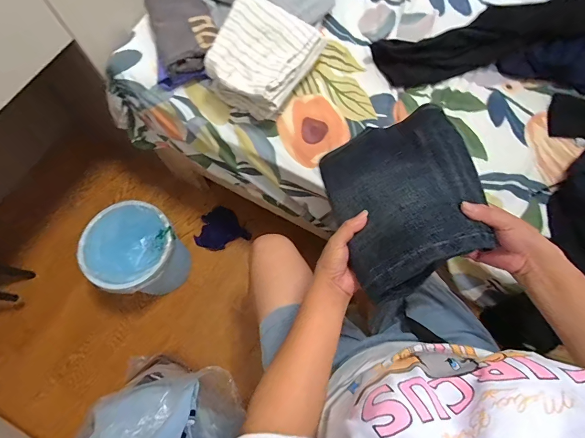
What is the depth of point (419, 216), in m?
0.44
